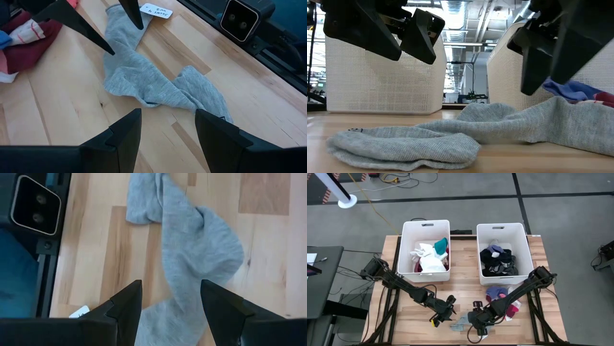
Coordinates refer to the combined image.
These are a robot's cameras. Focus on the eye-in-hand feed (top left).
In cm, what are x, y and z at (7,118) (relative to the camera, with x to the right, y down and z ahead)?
(-20.3, 4.3, 21.2)

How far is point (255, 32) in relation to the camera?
18.9 cm

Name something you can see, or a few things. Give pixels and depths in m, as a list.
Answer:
- paper tag [156, 11]: 0.253 m

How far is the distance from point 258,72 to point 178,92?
109 millimetres

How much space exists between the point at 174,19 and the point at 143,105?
15.4 centimetres

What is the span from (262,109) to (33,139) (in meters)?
0.28

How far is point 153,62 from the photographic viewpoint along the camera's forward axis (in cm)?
22.2

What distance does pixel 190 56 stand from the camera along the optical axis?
21.8 centimetres

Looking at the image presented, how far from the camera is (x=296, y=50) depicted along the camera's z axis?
175 millimetres

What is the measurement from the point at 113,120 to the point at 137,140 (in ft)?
0.36

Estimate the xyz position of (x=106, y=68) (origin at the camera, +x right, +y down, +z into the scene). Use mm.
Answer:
(-65, -25, 206)

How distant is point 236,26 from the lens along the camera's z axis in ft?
0.65

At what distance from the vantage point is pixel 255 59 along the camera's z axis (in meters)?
0.20

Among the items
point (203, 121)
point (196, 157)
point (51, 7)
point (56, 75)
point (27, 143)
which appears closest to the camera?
point (203, 121)

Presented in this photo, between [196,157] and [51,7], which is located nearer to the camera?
[51,7]

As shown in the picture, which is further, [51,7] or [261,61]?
[261,61]

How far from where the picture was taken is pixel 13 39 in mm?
225

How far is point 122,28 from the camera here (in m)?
0.22
